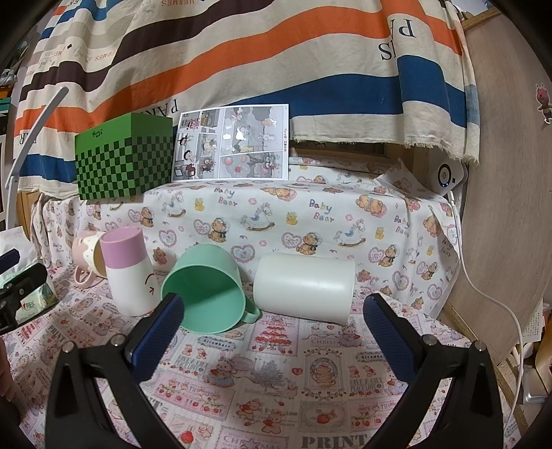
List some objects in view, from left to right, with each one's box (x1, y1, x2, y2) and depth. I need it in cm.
green checkered box: [75, 113, 174, 199], 24.5 cm
pink and white tumbler: [100, 227, 161, 316], 21.8 cm
white cylinder: [106, 258, 161, 316], 21.8 cm
green mug: [161, 244, 260, 334], 26.7 cm
comic print sheet: [172, 104, 289, 182], 36.1 cm
white cylinder: [253, 253, 355, 325], 21.4 cm

